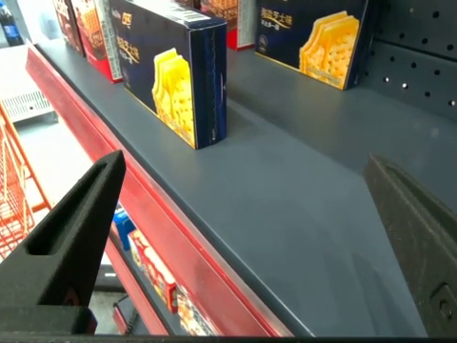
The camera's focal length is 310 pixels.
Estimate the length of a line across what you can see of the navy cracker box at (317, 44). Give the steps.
Actual size ≈ 16.1 cm
Opposite edges: (256, 44), (368, 44)
Apparent size = 368 − 256 = 112 px
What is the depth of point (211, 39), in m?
0.24
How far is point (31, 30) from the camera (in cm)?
148.6
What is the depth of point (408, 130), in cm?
32.5
